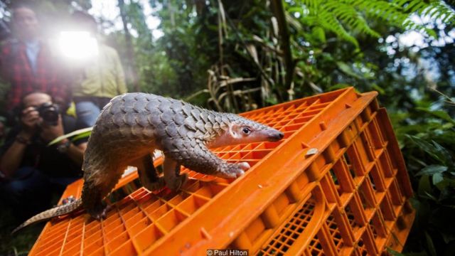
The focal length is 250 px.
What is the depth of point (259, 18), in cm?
203.2
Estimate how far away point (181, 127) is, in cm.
74.9
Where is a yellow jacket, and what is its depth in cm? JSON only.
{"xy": [102, 75], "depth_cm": 200.7}
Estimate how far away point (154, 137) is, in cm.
75.1
